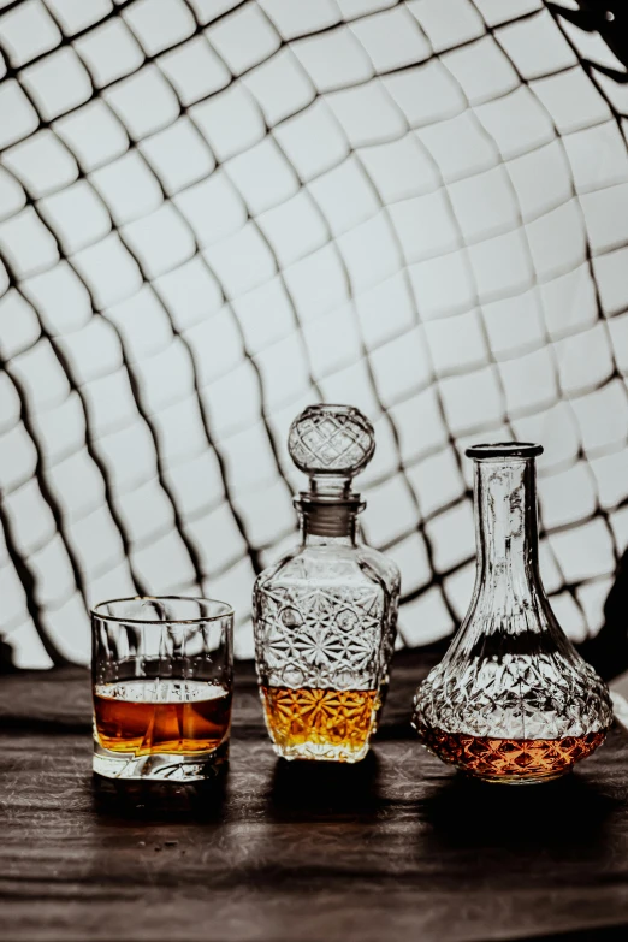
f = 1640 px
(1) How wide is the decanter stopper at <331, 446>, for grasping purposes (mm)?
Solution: Best guess: 52 mm.
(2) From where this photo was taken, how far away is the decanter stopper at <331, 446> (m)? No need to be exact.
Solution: Close to 0.98 m.
